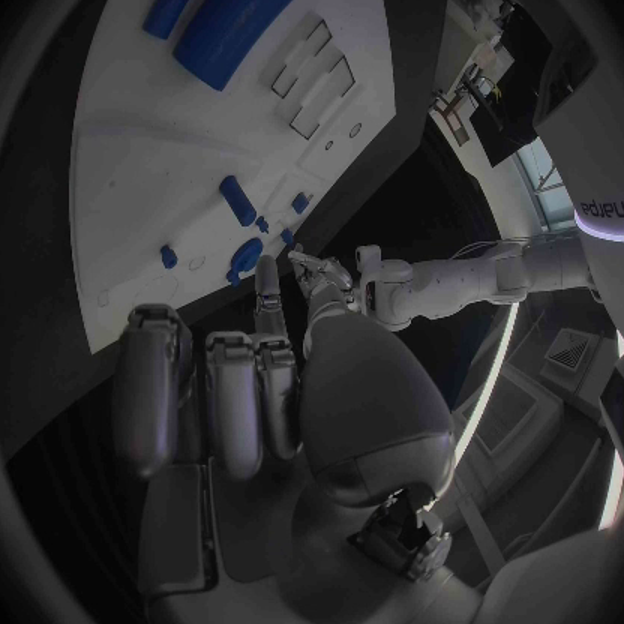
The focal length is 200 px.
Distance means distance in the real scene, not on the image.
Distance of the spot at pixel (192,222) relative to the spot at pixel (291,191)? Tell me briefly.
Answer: Roughly 0.162 meters.
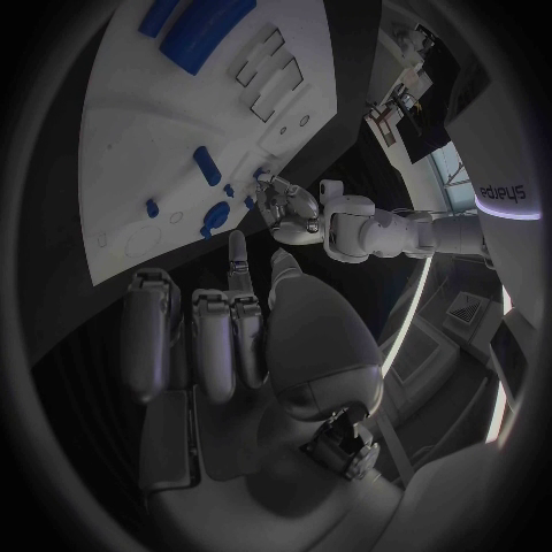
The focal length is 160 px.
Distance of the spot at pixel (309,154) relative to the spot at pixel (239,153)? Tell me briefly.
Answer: Roughly 0.291 meters.
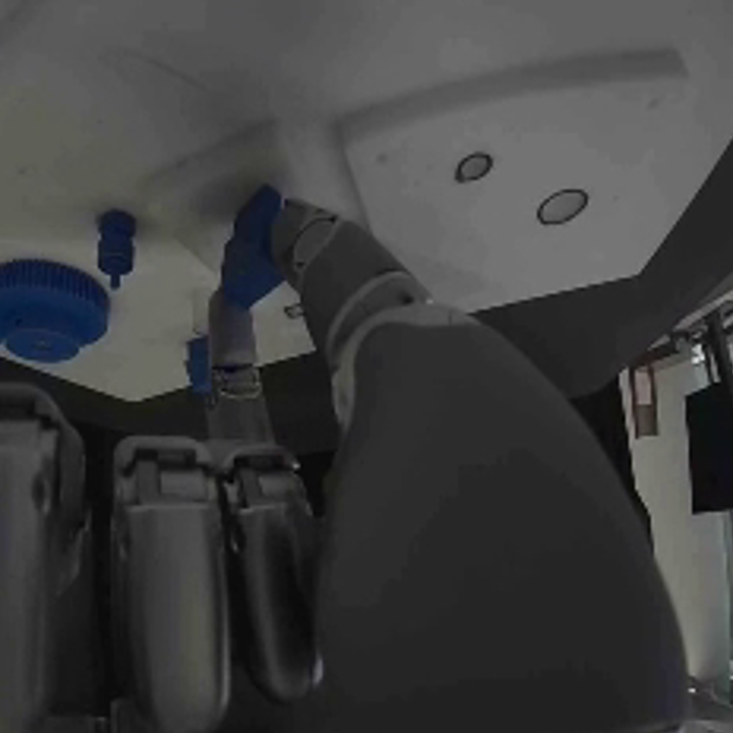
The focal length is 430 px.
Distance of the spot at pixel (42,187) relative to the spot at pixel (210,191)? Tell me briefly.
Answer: Roughly 0.058 meters.
